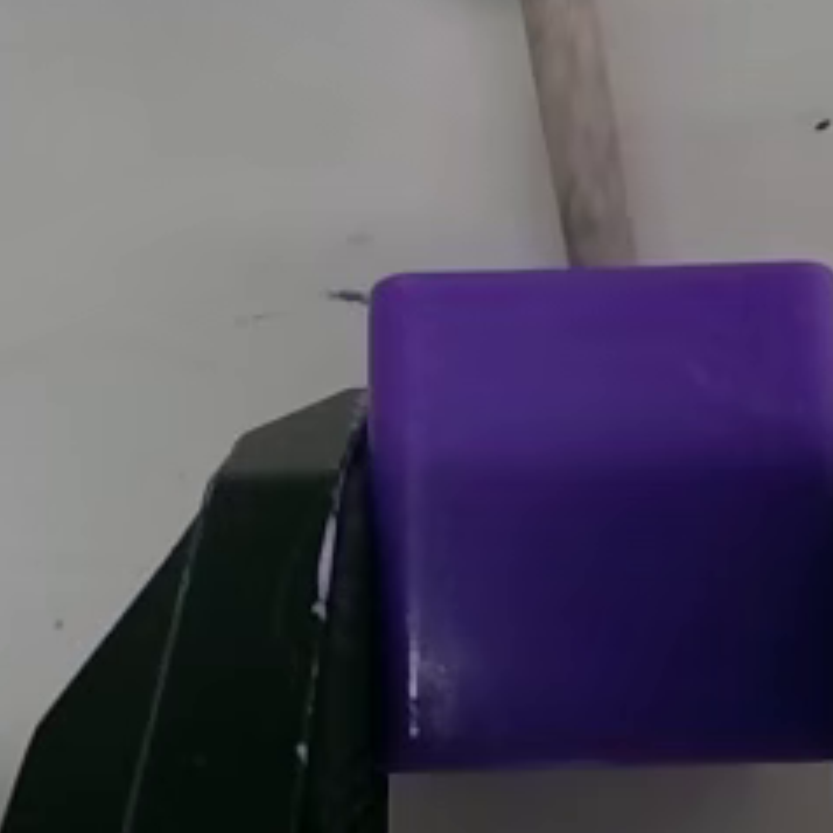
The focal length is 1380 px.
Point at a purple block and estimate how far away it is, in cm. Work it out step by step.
Location: (614, 509)
Endpoints: (612, 271), (629, 764)
Size in the image = sqrt((629 - 612)^2 + (764 - 271)^2) = 493 px
Actual size ≈ 2.9 cm
Depth = focal length * actual size / size in the image = 1380 * 2.9 / 493 = 8.1 cm
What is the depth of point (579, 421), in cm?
8.0
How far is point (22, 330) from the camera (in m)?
0.109
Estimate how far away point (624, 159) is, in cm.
10.9
